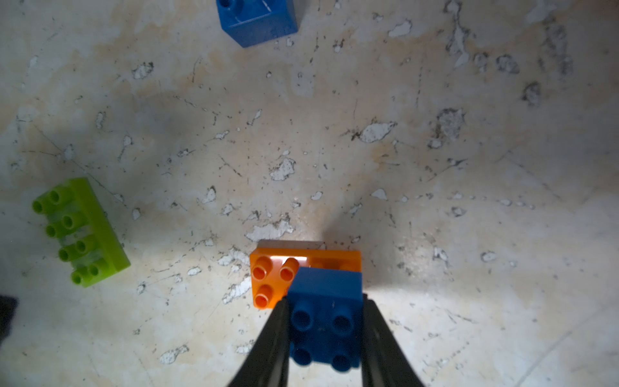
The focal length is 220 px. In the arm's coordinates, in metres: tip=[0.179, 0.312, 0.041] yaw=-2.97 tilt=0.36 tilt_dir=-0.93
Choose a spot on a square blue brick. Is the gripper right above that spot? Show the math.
Square blue brick: at (326, 322)
Where the gripper would land: (319, 312)
Error right in the picture ≈ 0.005 m
Error up in the picture ≈ 0.005 m, after correcting for the viewing angle (in raw pixels, the point is below the landing spot)
Picture right, in the arm's axes = (cos(yaw), sin(yaw)) = (cos(-2.97), sin(-2.97)) = (-0.985, -0.171)
Picture up, in the arm's axes = (-sin(yaw), cos(yaw)) = (0.171, -0.985)
Move = error right * picture right + error up * picture up = 0.005 * (-0.985, -0.171) + 0.005 * (0.171, -0.985) = (-0.004, -0.006) m
New position = tip + move = (0.179, 0.312) + (-0.004, -0.006) = (0.175, 0.306) m
Distance to move = sqrt((-0.004)^2 + (-0.006)^2) = 0.007 m
Lined up (within 0.02 m)? 0.007 < 0.02, so yes
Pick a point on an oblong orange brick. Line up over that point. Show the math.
Oblong orange brick: at (268, 278)
Where the gripper would land: (319, 312)
Error right in the picture ≈ -0.031 m
Error up in the picture ≈ 0.001 m
Picture right, in the arm's axes = (cos(yaw), sin(yaw)) = (cos(-2.97), sin(-2.97)) = (-0.985, -0.171)
Picture up, in the arm's axes = (-sin(yaw), cos(yaw)) = (0.171, -0.985)
Move = error right * picture right + error up * picture up = -0.031 * (-0.985, -0.171) + 0.001 * (0.171, -0.985) = (0.031, 0.004) m
New position = tip + move = (0.179, 0.312) + (0.031, 0.004) = (0.210, 0.316) m
Distance to move = sqrt(0.031^2 + 0.004^2) = 0.031 m
Lined up before the move (within 0.02 m)? 0.031 >= 0.02, so no
